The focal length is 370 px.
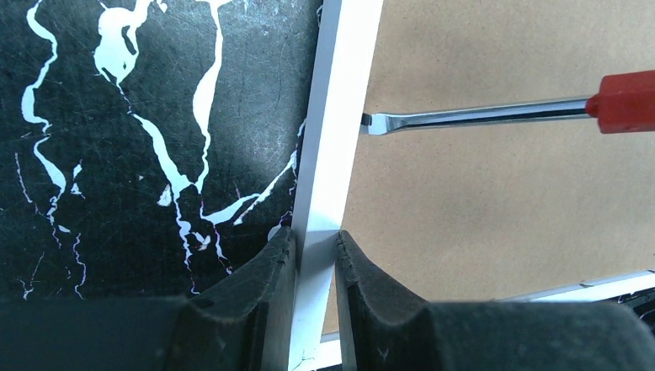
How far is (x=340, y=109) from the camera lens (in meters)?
0.13

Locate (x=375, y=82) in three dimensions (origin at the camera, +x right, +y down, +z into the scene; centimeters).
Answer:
(1.8, -3.9, 13.7)

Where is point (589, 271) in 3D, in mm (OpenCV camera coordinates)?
(186, 61, 258)

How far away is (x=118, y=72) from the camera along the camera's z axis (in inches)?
4.22

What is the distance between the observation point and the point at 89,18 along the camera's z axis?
0.329 feet

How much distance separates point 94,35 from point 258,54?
48mm

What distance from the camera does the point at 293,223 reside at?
147 millimetres

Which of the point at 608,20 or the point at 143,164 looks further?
the point at 608,20

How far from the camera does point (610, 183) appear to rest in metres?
0.23

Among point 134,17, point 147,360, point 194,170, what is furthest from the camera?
point 194,170

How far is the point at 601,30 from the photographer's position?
18.1 cm

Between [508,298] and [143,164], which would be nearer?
[143,164]

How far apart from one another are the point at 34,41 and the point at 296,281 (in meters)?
0.11

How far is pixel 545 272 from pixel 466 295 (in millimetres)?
67

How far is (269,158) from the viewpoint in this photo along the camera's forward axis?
0.14 meters

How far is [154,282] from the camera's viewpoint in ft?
0.43

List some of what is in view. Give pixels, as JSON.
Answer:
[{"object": "screwdriver", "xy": [475, 116]}]

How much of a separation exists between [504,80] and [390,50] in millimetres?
63
